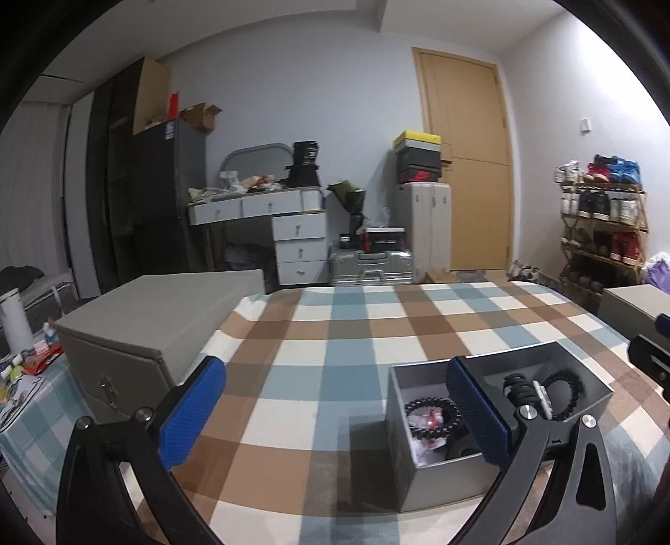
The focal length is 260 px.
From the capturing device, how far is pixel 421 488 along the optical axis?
0.106 metres

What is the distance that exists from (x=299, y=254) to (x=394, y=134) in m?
1.251

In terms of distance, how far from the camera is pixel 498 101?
1.604 metres

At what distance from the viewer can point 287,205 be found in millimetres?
1538

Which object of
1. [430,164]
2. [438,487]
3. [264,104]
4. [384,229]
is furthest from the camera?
[264,104]

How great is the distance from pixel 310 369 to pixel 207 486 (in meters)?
0.182

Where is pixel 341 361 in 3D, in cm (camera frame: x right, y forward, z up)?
(0.7, 30.6, -9.2)

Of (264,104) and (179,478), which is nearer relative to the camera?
(179,478)

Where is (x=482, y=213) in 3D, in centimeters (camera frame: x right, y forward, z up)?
(132.0, 198.1, 65.5)

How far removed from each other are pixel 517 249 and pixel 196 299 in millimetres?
2611

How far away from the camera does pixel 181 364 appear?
277mm

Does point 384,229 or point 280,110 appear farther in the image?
point 280,110

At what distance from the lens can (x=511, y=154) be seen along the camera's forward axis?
1760mm

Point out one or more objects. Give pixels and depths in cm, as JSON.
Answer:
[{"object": "closed grey case", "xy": [147, 336], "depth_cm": 27.7}, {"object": "open silver-grey box", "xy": [440, 482], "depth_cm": 10.5}]

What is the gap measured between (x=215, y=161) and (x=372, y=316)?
6.995ft

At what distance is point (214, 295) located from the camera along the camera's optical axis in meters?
0.416

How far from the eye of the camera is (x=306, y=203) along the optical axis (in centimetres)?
156.7

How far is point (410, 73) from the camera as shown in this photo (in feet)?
5.238
